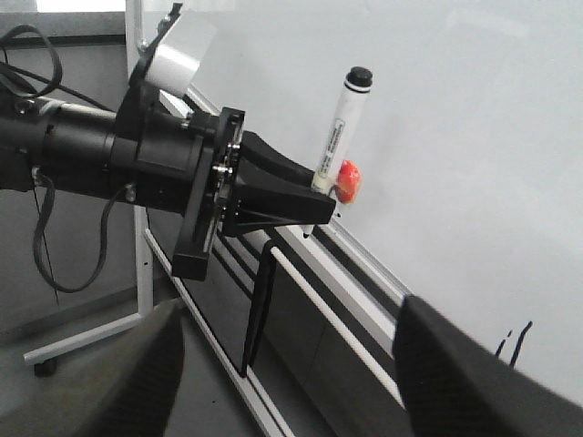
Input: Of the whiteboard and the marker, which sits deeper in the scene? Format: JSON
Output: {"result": "whiteboard"}
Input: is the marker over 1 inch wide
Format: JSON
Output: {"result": false}
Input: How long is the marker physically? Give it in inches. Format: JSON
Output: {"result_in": 3.2}
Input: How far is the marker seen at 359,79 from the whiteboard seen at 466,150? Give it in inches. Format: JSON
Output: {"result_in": 3.8}
